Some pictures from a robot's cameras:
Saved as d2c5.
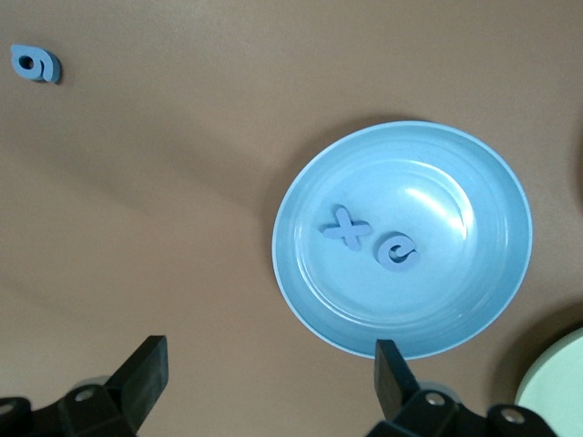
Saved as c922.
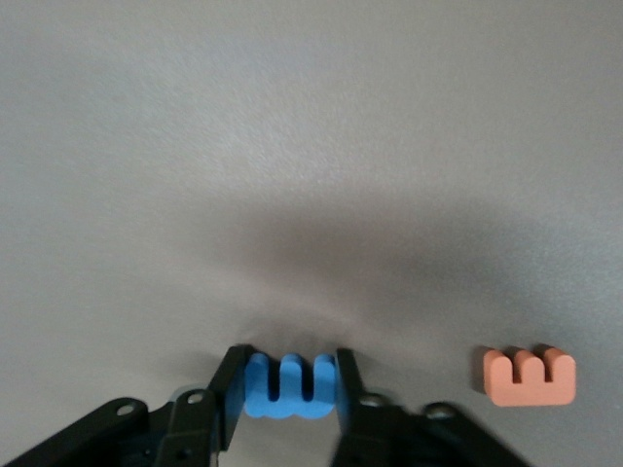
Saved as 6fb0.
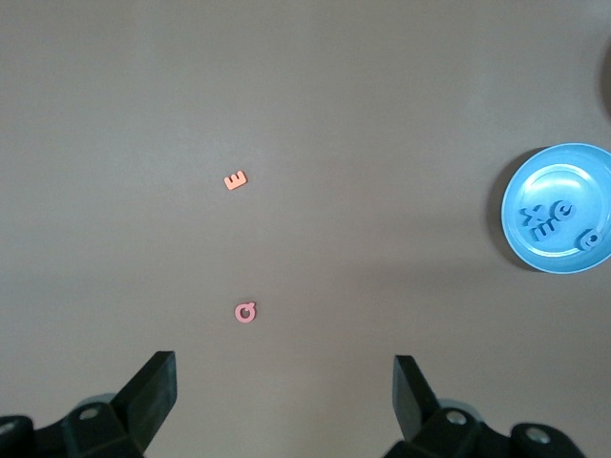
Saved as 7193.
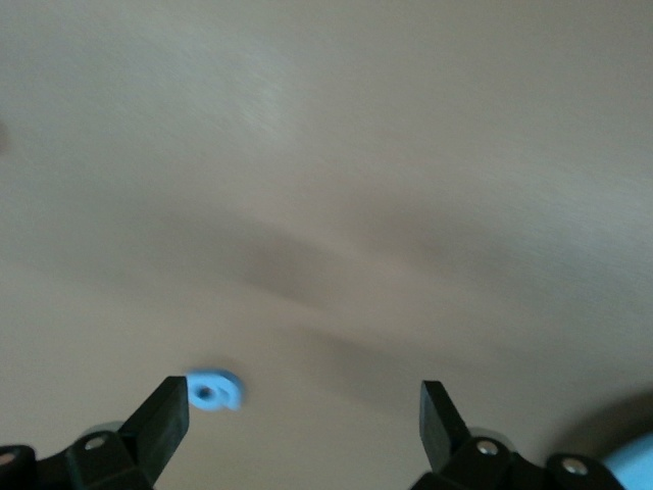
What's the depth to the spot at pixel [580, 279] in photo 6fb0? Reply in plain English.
It's 589 millimeters away.

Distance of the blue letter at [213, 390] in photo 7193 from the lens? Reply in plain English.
Roughly 248 millimeters.

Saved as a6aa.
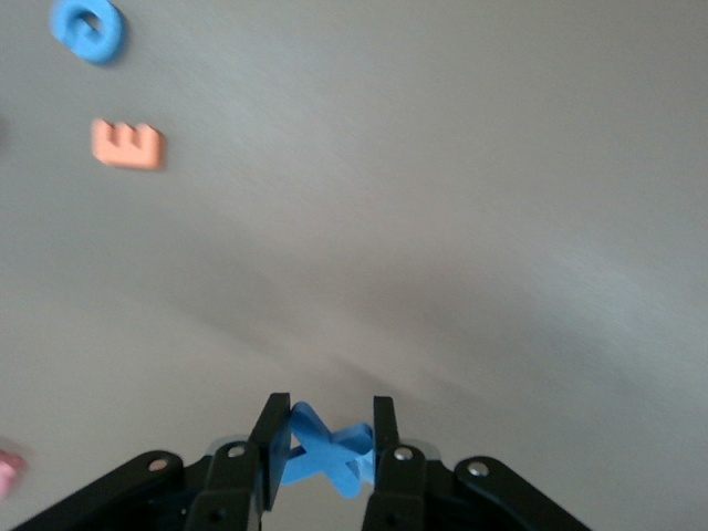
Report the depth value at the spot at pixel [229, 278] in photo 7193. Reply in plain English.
About 235 millimeters.

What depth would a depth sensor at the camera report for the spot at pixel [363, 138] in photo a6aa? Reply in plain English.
Maybe 220 millimeters.

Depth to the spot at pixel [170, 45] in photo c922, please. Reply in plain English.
It's 146 millimeters away.

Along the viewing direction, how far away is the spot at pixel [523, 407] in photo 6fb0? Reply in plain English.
Close to 620 millimeters.

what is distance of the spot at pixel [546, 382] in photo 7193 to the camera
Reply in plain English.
Estimated at 232 millimeters.

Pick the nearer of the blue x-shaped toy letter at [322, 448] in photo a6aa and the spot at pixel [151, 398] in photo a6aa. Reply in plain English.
The blue x-shaped toy letter at [322, 448] in photo a6aa sits closer.

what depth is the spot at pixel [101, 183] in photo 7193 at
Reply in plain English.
Depth: 229 millimeters.

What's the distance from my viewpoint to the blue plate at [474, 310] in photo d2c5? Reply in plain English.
Close to 291 millimeters.

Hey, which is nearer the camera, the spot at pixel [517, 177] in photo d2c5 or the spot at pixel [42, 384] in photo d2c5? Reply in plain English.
The closer one is the spot at pixel [517, 177] in photo d2c5.

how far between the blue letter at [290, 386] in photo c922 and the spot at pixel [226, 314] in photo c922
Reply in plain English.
I'd say 39 millimeters.

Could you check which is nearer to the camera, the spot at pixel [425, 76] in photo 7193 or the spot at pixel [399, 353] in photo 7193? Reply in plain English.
The spot at pixel [425, 76] in photo 7193 sits closer.

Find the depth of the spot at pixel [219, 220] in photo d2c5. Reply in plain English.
The spot at pixel [219, 220] in photo d2c5 sits about 303 millimeters away.

